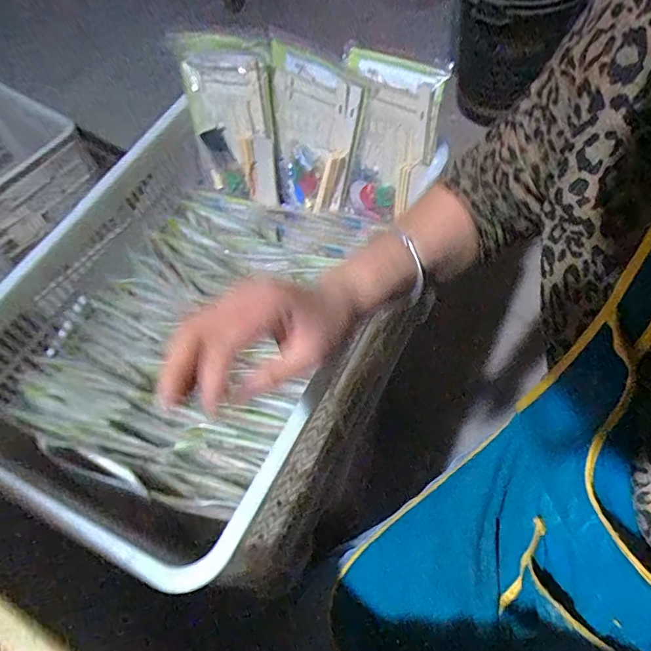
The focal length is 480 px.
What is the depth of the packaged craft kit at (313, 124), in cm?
68.8
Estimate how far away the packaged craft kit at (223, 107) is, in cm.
70.6
